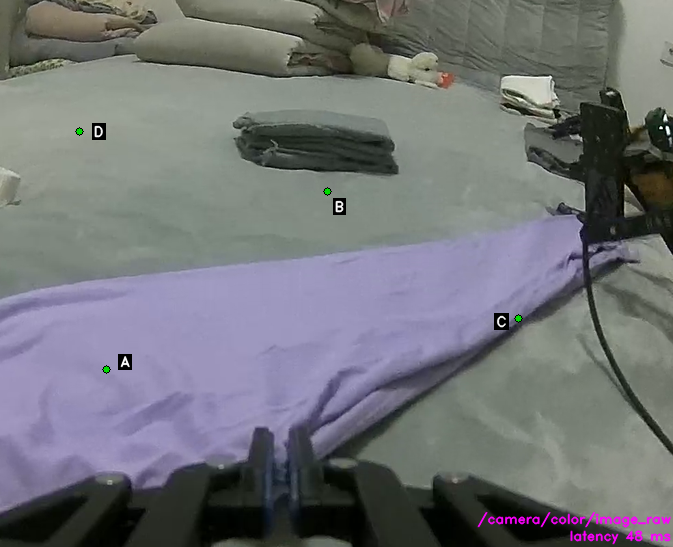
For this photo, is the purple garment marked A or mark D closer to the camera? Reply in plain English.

Depth-wise, of the purple garment marked A and mark D, the nearer is the purple garment marked A.

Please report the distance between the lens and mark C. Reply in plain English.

Seen from the camera, mark C lies at a depth of 32 centimeters.

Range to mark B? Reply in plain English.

Mark B sits 53 centimeters from the camera.

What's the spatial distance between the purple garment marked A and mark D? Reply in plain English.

The estimated distance from mark D to the purple garment marked A is 58 centimeters.

